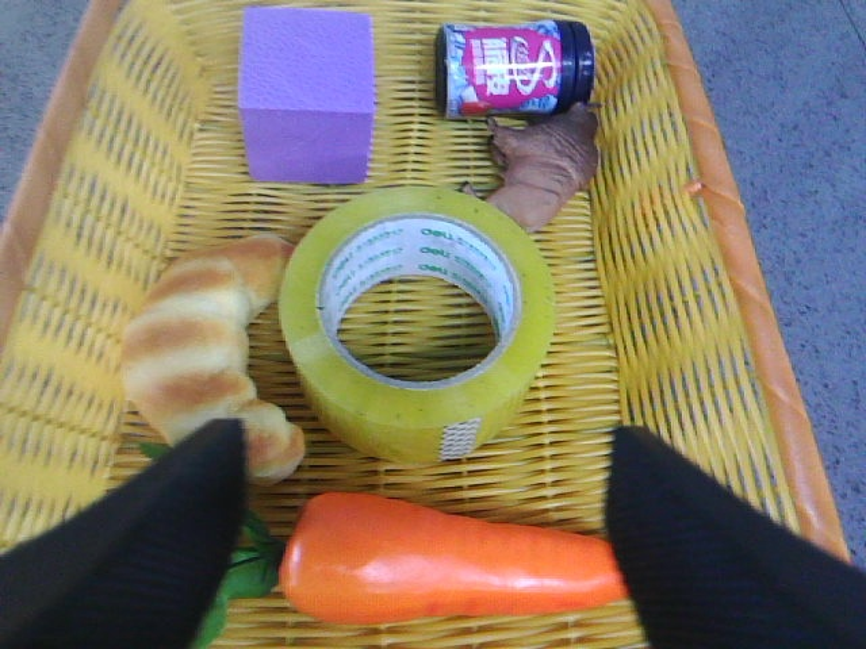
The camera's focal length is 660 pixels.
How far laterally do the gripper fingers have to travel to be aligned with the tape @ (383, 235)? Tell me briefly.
Around 2.4 centimeters to the left.
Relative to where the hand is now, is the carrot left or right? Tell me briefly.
My answer: left.
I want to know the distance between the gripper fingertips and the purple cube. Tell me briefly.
The gap is 24.2 centimeters.
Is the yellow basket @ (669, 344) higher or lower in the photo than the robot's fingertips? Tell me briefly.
In the photo, the yellow basket @ (669, 344) appears higher than the robot's fingertips.
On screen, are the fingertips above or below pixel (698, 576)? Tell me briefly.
In the picture, the fingertips are above pixel (698, 576).
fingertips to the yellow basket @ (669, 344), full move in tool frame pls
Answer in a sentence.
Move 10.0 centimeters to the right, 4.5 centimeters down and 16.9 centimeters forward.
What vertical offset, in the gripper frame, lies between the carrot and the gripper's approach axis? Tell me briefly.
9.1 centimeters down relative to the gripper axis.
